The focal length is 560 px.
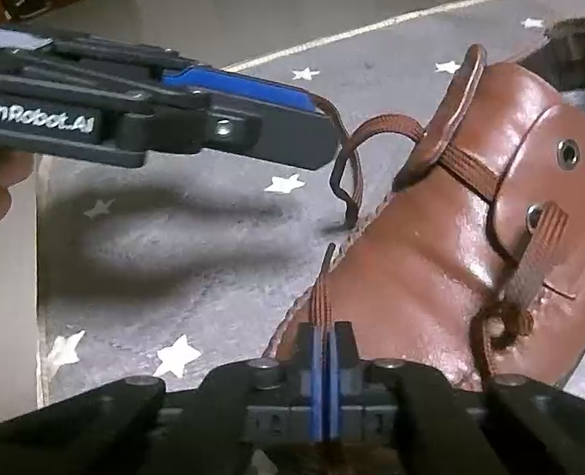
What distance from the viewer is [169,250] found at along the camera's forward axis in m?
0.308

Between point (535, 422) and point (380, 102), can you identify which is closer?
point (535, 422)

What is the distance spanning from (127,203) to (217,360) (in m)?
0.149

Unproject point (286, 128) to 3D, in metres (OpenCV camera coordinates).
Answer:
(-0.002, -0.034, 0.170)

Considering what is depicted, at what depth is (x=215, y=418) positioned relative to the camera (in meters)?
0.079

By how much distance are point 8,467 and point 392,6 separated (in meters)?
2.599

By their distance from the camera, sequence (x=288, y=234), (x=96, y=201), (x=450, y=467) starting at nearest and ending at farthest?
(x=450, y=467) < (x=288, y=234) < (x=96, y=201)

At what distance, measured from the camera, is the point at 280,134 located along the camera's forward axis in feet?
0.557

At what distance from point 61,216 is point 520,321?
11.92 inches

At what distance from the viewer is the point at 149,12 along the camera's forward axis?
2980mm

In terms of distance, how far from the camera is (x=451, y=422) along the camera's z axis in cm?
7.5

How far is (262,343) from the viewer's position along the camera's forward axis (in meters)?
0.248

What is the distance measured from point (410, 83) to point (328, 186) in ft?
0.444

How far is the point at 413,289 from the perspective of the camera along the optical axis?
179 millimetres

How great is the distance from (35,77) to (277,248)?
0.179 m

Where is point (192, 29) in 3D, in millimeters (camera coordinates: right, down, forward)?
(-506, -1020, 2599)

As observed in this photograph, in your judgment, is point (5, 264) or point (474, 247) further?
point (5, 264)

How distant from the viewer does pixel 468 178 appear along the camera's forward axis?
182 mm

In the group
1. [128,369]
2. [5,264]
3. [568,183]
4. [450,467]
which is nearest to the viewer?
[450,467]

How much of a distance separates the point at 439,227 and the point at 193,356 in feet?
0.423

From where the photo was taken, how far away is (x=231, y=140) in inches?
6.38

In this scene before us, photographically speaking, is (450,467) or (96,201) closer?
(450,467)

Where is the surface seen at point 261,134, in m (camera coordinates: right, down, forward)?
(-0.010, -0.031, 0.167)
